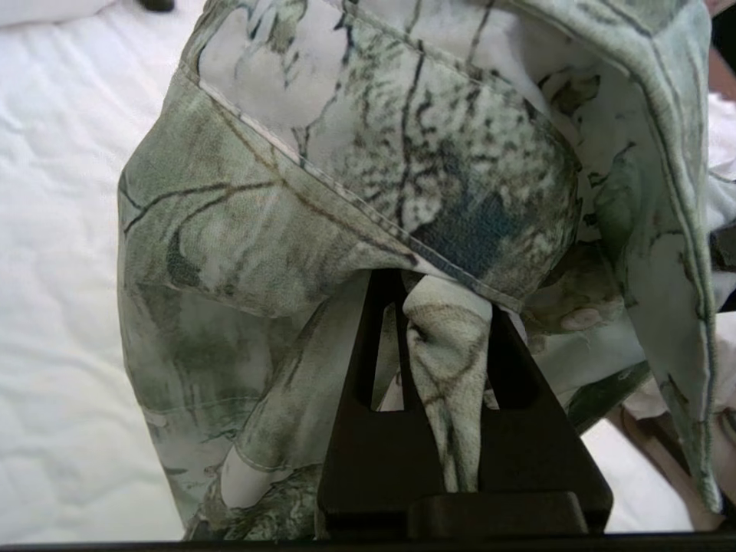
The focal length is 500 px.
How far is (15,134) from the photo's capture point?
58.8 centimetres

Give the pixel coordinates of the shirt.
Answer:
[347, 154]

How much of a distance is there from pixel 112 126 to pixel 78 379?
0.352 metres

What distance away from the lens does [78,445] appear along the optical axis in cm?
41.7

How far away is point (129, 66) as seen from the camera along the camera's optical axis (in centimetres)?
72.4

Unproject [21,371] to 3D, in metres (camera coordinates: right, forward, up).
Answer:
(-0.302, 0.440, -0.084)

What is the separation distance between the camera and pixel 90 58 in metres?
0.703

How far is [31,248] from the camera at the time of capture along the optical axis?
0.513m

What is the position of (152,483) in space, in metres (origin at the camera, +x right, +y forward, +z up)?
(-0.179, 0.415, -0.173)

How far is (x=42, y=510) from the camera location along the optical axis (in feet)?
1.250

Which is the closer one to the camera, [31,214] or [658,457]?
[31,214]

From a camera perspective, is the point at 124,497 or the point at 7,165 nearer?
the point at 124,497

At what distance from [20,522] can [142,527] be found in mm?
85

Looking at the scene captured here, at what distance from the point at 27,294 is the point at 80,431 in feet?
0.502

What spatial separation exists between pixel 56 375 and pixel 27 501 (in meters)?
0.107

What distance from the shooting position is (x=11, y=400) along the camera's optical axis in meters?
0.423

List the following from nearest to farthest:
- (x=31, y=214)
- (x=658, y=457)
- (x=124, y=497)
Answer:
(x=124, y=497) < (x=31, y=214) < (x=658, y=457)

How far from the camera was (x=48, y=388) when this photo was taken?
438 millimetres
